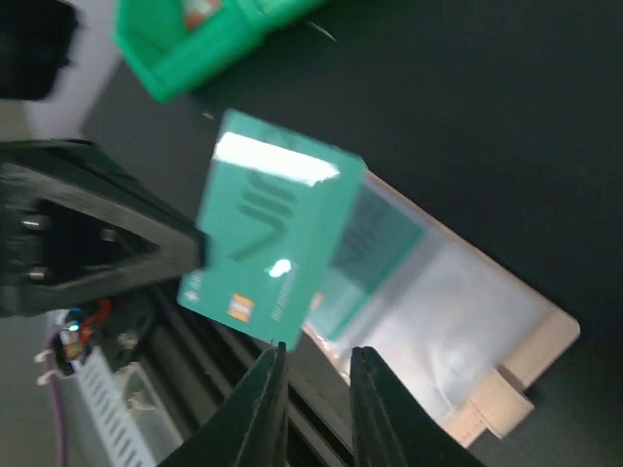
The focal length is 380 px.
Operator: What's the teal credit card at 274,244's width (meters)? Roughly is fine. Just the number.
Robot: 0.05
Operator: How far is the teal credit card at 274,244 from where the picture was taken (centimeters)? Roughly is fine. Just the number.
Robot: 15
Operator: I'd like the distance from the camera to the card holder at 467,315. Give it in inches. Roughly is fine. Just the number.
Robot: 7
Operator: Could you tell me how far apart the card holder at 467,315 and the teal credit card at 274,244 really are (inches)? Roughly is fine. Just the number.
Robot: 4
